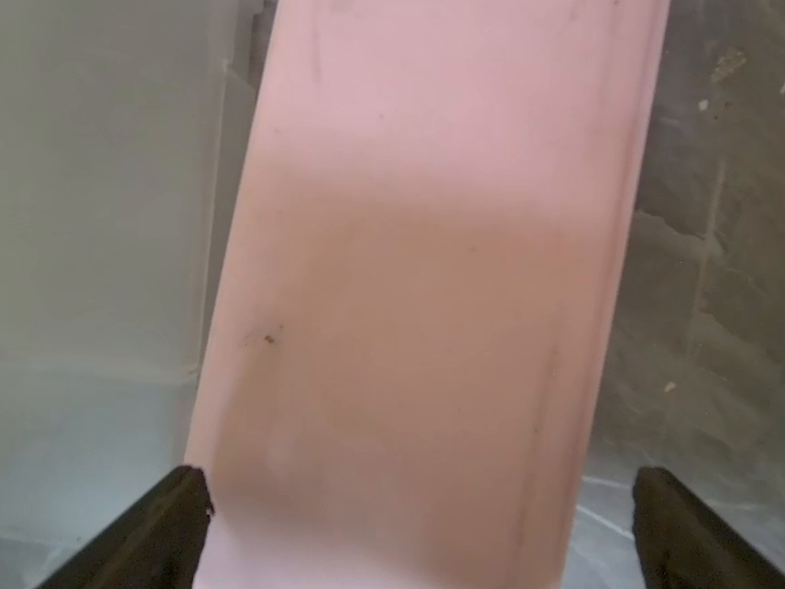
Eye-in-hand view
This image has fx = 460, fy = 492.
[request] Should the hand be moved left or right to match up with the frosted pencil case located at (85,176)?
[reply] Left.
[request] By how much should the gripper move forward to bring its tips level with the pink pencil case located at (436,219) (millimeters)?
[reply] 32 millimeters.
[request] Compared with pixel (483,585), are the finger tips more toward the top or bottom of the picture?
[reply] Top.
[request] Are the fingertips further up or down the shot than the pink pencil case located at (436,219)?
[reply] Down.
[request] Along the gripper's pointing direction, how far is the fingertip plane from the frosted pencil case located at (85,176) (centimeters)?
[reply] 7.1 centimeters.
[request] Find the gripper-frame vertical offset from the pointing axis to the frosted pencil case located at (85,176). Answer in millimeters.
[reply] Up 39 millimeters.
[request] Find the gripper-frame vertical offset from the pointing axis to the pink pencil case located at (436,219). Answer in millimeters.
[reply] Up 44 millimeters.
